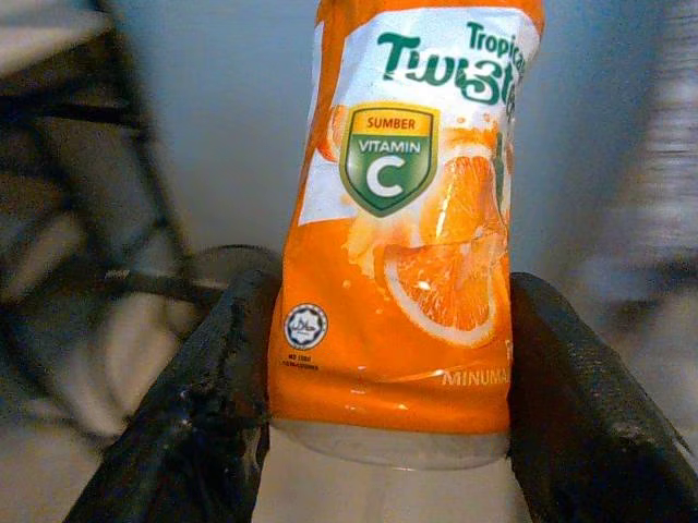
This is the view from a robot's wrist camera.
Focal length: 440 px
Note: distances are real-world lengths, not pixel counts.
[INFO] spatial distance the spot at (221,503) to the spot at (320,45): 9.1 centimeters
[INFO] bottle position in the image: (398,218)
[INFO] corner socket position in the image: not in the image
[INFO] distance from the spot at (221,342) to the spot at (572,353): 5.4 centimeters
